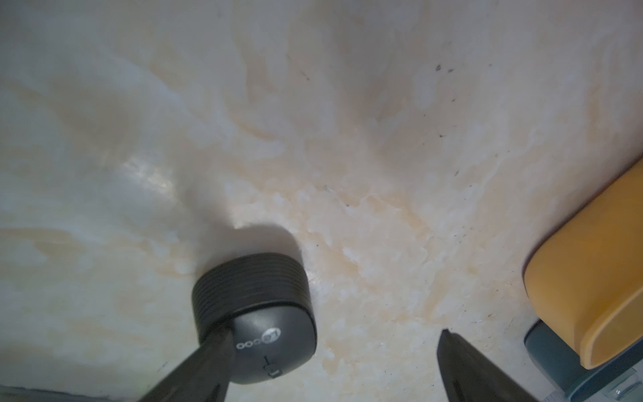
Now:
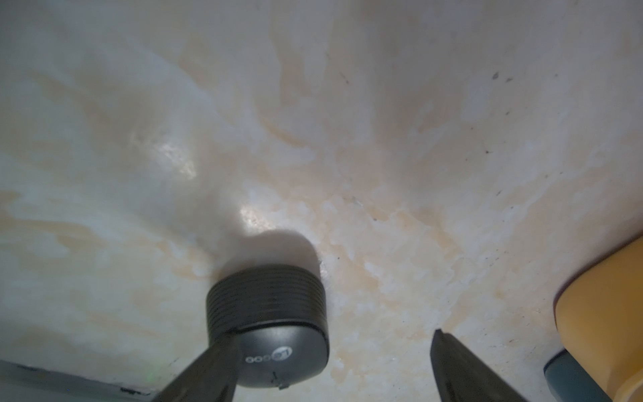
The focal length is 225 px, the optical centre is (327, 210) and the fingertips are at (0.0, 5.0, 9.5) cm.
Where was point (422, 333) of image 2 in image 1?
[405, 315]
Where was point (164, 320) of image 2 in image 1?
[150, 323]
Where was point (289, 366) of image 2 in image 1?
[279, 349]
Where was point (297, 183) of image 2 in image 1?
[270, 175]
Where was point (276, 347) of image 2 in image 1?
[265, 329]
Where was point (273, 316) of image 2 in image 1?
[259, 299]
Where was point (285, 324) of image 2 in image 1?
[271, 305]
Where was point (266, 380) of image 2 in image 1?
[258, 369]
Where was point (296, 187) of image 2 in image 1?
[270, 179]
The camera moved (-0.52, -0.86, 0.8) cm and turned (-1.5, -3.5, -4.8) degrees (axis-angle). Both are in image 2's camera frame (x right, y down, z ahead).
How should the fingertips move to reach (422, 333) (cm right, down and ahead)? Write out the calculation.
In image 1: (405, 315)
Lens distortion: small
Corrected for the turn = (405, 315) rotated by (1.5, 3.5, 4.8) degrees = (411, 317)
Disparity in y = 317 - 333 = -16 px
Pixels from centre = 317 - 210 = 107 px
Depth = (focal length × move down - pixels from centre × move ahead) / disparity = (225 × (-0.86) - 107 × 0.8) / (-16) = (-193.5 - 85.6) / (-16) = -279.1 / (-16) = 17.4 cm
Right of the camera ≈ 7.3 cm
Down from the camera ≈ 8.8 cm
From the fingertips = (right, down, depth) - fingertips = (7.3, 8.8, 17.4) - (0.0, 5.0, 9.5) = (7.3, 3.8, 7.9) cm
Between the fingers? no
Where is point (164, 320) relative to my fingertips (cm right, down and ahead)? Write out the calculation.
In image 1: (150, 323)
Lens distortion: small
Corrected for the turn = (150, 323) rotated by (1.5, 3.5, 4.8) degrees = (165, 297)
Disparity in y = 297 - 320 = -23 px
Pixels from centre = 297 - 210 = 87 px
Depth = (focal length × move down - pixels from centre × move ahead) / disparity = (225 × (-0.86) - 87 × 0.8) / (-23) = (-193.5 - 69.6) / (-23) = -263.1 / (-23) = 11.4 cm
Right of the camera ≈ -8.3 cm
Down from the camera ≈ 5.2 cm
From the fingertips = (right, down, depth) - fingertips = (-8.3, 5.2, 11.4) - (0.0, 5.0, 9.5) = (-8.3, 0.2, 1.9) cm
Between the fingers? no
